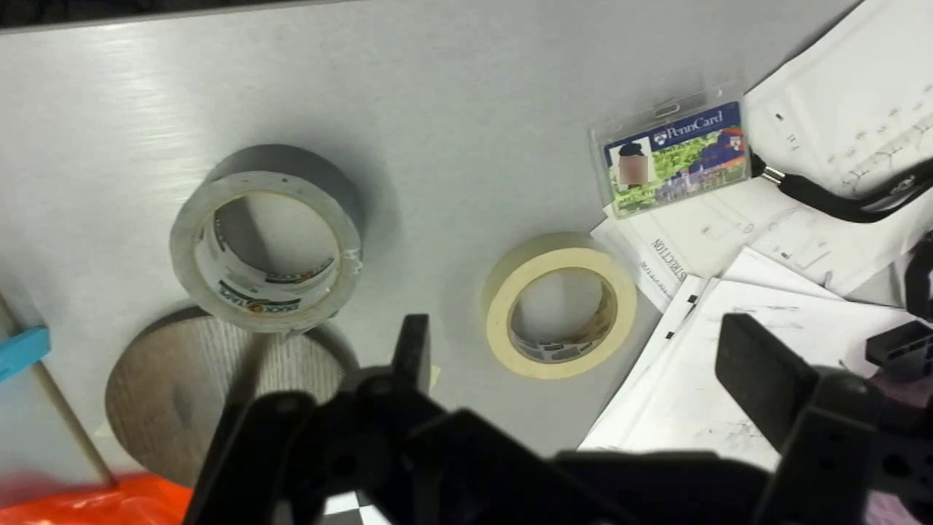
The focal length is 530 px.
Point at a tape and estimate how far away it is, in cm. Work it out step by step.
Position in the image: (542, 359)
Edge pixels: (498, 359), (610, 256)
Size in the image = sqrt((610 - 498)^2 + (359 - 256)^2) = 152 px
True size: about 10.8 cm
Depth = focal length * true size / size in the image = 530 * 10.8 / 152 = 37.7 cm
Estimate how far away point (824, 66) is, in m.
0.342
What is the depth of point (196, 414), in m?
0.387
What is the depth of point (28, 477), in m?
0.405
